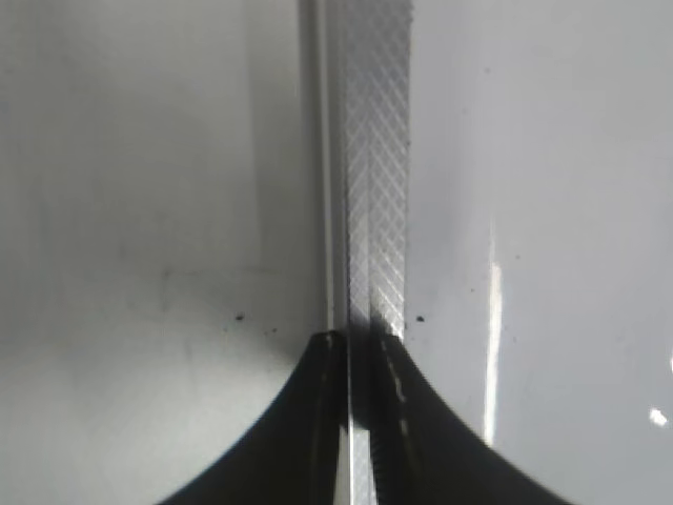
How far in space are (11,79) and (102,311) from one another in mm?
44

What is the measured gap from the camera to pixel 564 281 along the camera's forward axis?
0.13 m

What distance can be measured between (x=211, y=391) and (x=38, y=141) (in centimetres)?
6.1

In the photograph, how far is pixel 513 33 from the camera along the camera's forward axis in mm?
107

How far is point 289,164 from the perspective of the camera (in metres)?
0.10

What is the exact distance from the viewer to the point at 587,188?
0.12 metres

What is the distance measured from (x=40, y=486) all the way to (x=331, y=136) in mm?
95

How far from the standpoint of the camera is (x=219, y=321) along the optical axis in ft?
0.36

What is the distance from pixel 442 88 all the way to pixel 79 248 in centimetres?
7.7

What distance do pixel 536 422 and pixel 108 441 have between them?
0.354 ft

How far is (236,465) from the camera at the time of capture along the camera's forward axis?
0.07 meters

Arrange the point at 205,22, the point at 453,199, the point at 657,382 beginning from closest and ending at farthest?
the point at 205,22 → the point at 453,199 → the point at 657,382

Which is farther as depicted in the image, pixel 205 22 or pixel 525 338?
pixel 525 338

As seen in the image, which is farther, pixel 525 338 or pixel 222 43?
pixel 525 338

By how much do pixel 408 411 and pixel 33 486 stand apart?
0.272 feet

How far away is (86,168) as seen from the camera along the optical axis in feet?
0.30

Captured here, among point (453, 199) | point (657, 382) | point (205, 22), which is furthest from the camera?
point (657, 382)

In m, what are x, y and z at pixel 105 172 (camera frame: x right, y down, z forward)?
(-0.042, -0.011, 0.094)

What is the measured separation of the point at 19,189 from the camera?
0.09 meters

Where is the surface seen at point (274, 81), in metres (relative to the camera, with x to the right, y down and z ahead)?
(-0.012, -0.029, 0.097)

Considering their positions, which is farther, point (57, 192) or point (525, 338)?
point (525, 338)

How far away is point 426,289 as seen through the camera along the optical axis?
4.64 inches

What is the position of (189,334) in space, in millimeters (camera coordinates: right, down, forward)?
(-30, 20, 108)
